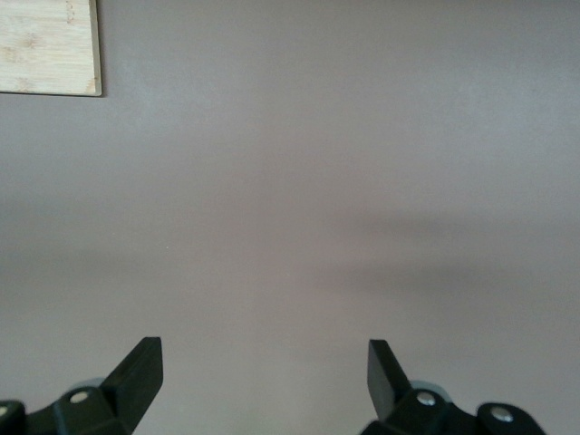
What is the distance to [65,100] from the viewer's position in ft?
1.63

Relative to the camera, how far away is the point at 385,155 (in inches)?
20.18

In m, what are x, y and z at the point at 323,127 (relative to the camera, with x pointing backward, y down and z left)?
(-0.504, -0.132, -0.045)

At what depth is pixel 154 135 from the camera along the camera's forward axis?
1.664 ft

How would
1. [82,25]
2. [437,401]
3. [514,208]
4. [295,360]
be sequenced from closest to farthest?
[437,401], [82,25], [514,208], [295,360]

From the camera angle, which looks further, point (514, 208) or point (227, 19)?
point (514, 208)

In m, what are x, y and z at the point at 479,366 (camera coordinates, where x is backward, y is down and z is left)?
(-0.589, 0.250, -0.318)

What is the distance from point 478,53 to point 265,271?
43.8cm

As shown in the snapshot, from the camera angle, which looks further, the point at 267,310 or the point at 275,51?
the point at 267,310

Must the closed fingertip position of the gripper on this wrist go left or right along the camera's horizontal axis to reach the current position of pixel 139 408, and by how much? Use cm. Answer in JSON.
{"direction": "left", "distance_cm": 4.5}

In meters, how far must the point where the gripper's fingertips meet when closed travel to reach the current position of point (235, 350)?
0.46

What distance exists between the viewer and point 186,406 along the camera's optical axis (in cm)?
60.9

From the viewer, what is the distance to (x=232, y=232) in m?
0.54

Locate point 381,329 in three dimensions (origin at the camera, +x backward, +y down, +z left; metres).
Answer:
(-0.575, 0.182, -0.147)

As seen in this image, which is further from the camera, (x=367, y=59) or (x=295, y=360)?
(x=295, y=360)

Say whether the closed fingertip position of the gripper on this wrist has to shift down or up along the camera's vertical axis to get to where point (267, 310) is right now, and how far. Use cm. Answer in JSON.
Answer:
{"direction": "down", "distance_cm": 8.8}

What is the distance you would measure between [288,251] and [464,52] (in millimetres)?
378

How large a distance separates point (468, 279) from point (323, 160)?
30.0cm

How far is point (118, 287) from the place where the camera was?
560mm

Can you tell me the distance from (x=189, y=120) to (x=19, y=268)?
1.199 ft

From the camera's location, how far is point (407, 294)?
22.06 inches

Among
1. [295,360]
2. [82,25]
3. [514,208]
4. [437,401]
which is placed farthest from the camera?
[295,360]

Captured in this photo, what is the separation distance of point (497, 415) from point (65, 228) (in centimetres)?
60.4

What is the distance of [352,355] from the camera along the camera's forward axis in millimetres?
586

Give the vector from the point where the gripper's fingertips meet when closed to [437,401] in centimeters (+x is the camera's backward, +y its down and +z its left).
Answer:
(6.2, -0.6, -5.3)

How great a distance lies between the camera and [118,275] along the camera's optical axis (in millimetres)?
556

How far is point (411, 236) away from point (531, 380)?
339 mm
